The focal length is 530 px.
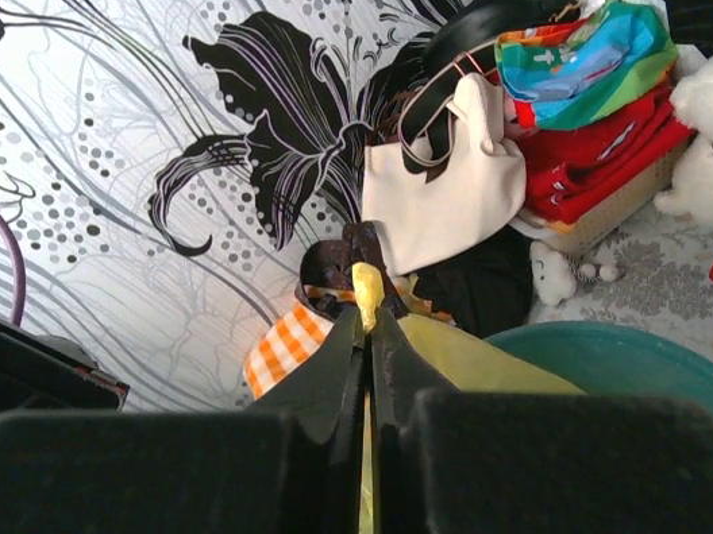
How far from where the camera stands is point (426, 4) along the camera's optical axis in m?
0.803

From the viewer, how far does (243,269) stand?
815 mm

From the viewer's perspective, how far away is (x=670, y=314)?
57.9 cm

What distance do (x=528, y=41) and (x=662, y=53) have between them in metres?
0.163

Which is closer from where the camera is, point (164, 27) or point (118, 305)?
point (164, 27)

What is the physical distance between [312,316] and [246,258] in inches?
5.34

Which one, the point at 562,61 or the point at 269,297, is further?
the point at 269,297

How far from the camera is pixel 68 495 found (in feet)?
0.102

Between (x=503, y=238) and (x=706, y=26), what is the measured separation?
312 mm

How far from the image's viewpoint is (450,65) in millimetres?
682

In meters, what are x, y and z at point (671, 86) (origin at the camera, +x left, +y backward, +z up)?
(-0.407, -0.656, 0.232)

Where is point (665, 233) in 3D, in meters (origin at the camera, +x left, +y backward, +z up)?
(-0.384, -0.642, 0.041)

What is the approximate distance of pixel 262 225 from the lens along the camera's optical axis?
0.804m

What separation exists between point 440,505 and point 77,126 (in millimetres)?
712

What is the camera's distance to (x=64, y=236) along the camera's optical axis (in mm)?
667

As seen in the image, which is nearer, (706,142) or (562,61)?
(706,142)

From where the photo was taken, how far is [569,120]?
62.7cm

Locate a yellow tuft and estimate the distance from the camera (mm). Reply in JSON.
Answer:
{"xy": [366, 287], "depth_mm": 138}
